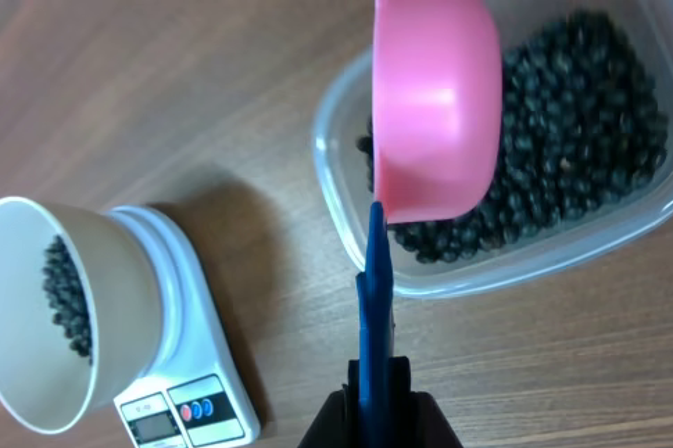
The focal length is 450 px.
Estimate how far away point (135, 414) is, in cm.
40.0
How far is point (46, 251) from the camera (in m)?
0.36
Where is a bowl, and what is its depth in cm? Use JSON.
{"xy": [47, 386], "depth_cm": 35.4}
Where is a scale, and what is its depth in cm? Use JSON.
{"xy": [183, 407], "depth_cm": 36.9}
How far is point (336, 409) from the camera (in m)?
0.08
